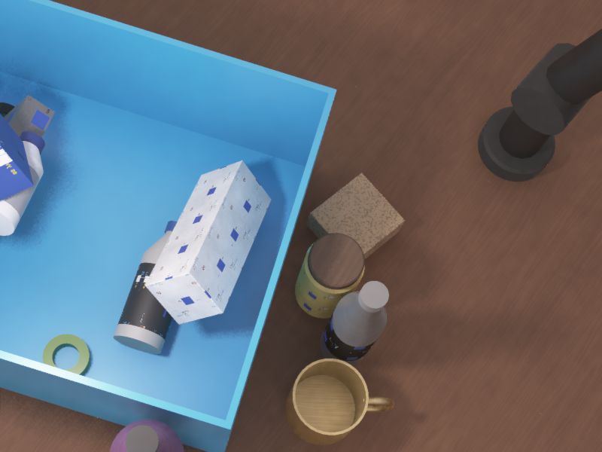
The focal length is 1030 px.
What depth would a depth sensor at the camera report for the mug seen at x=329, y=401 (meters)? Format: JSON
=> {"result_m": 1.27}
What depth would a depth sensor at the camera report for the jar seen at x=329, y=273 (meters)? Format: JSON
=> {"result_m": 1.18}
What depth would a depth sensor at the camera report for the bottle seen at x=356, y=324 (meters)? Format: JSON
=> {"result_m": 1.13}
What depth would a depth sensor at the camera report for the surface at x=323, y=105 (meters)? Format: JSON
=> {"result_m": 1.20}
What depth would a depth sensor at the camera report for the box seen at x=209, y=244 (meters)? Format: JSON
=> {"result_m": 1.17}
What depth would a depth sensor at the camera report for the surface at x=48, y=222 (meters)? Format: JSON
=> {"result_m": 1.31}
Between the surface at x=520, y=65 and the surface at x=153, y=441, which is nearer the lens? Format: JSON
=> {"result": "surface at x=153, y=441"}
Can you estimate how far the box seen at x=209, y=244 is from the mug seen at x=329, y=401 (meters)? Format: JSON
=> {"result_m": 0.26}
